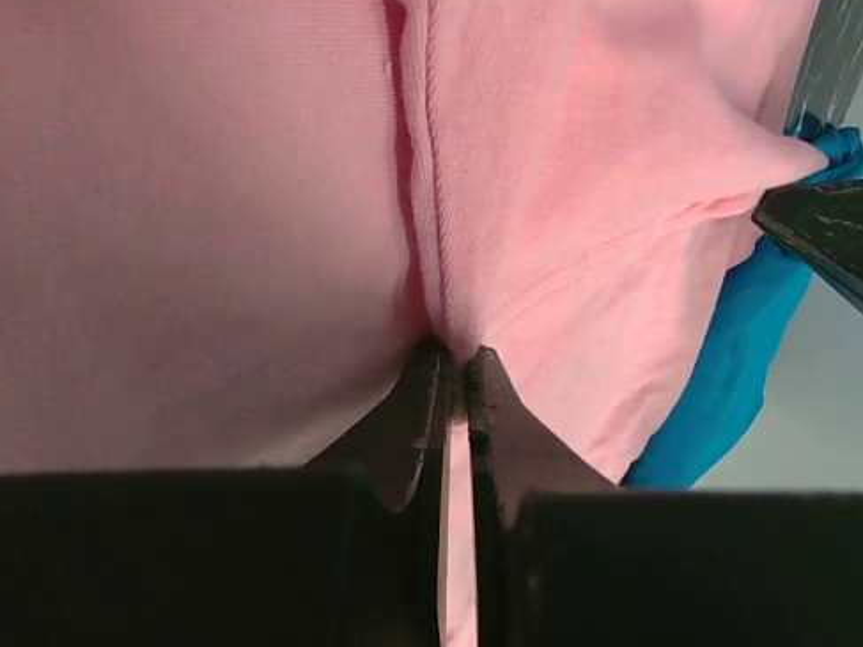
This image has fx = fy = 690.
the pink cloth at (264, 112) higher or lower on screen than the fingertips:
Higher.
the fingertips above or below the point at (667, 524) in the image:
Above.
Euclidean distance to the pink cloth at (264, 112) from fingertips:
3.1 in.
